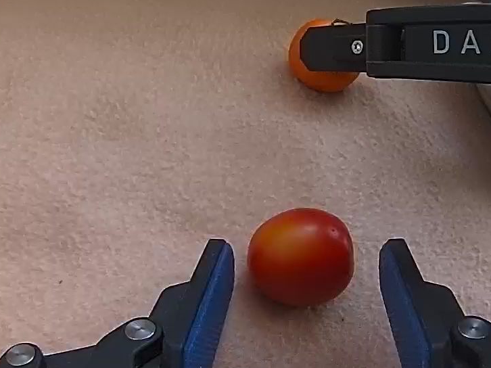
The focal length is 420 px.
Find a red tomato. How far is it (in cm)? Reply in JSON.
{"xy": [299, 256], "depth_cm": 11.6}
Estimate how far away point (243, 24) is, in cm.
21.7
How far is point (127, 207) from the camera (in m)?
0.128
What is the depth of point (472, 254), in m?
0.166
